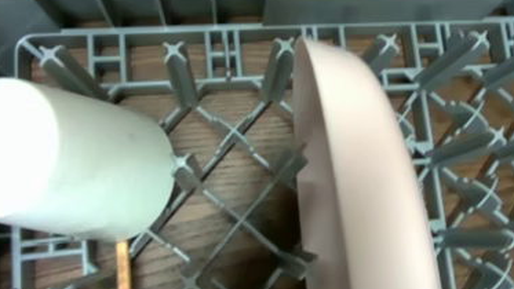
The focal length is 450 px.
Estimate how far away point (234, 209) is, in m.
0.28
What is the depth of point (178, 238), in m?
0.28
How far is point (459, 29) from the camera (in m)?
0.32
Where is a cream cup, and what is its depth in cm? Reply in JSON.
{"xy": [53, 161], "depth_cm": 17.3}
